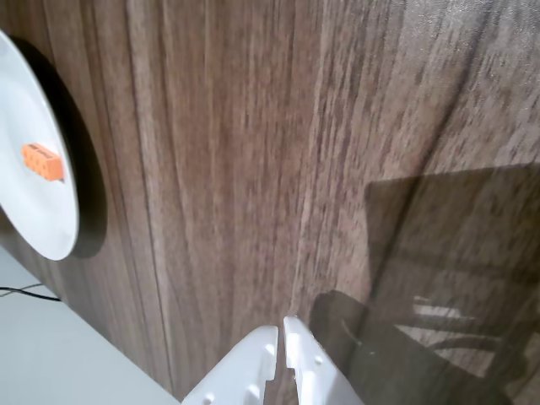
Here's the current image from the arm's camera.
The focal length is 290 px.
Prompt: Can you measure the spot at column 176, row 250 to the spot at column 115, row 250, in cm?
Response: Straight line: 8.2cm.

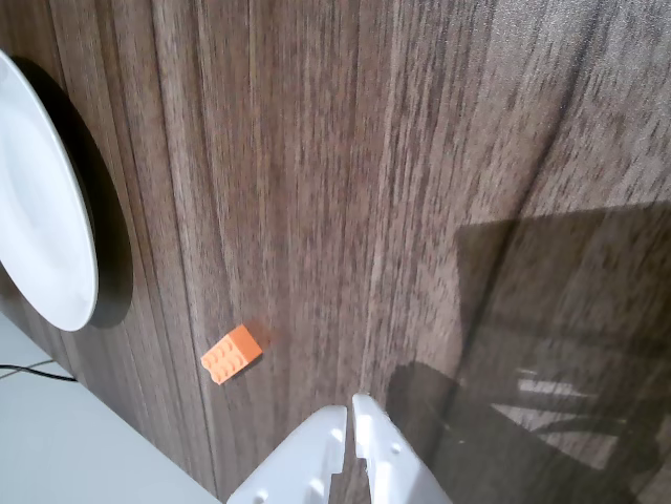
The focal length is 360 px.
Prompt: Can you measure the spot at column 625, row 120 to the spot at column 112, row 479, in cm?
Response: Straight line: 39.8cm.

